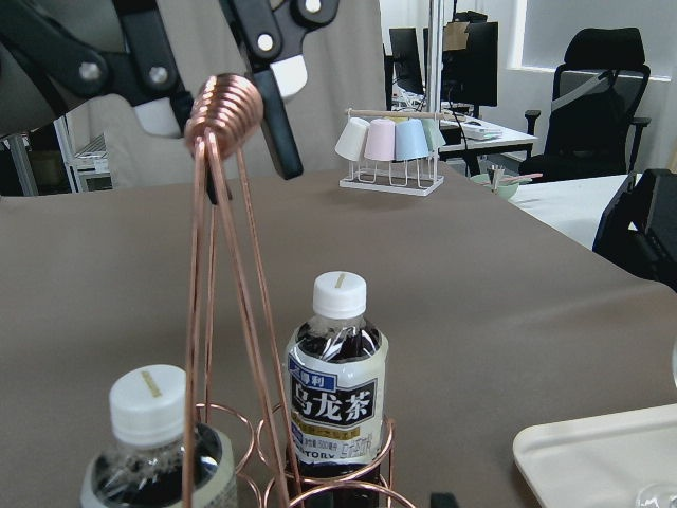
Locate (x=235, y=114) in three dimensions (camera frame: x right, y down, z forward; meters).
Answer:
(-0.030, -0.040, 0.142)

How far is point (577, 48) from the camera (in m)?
2.896

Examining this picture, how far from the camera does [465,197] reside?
3.596 feet

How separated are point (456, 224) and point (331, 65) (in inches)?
44.49

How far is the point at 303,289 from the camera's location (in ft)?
2.384

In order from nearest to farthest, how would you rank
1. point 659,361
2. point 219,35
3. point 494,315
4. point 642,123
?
point 659,361 → point 494,315 → point 219,35 → point 642,123

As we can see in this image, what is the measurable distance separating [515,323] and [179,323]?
0.438m

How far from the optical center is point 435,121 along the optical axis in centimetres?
115.9

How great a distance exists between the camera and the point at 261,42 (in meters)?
0.155

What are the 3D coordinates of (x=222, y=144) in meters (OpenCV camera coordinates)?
(-0.033, -0.030, 0.137)

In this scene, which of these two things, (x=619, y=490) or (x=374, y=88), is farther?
(x=374, y=88)

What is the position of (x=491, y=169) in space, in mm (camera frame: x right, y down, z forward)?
(395, -215, 1274)

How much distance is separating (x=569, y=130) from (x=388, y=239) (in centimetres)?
259.5

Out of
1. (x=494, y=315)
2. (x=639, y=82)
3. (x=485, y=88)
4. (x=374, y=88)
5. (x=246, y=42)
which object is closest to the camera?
(x=246, y=42)

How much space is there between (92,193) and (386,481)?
1.157m

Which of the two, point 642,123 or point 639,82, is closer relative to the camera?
point 642,123

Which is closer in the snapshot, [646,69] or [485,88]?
[485,88]

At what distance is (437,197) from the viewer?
1.105 meters

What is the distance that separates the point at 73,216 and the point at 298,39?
1.097 meters

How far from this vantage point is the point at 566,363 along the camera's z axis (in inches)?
21.28

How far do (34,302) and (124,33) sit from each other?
2.346 feet

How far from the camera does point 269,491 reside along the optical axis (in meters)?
0.385

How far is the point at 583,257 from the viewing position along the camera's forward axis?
78.2cm
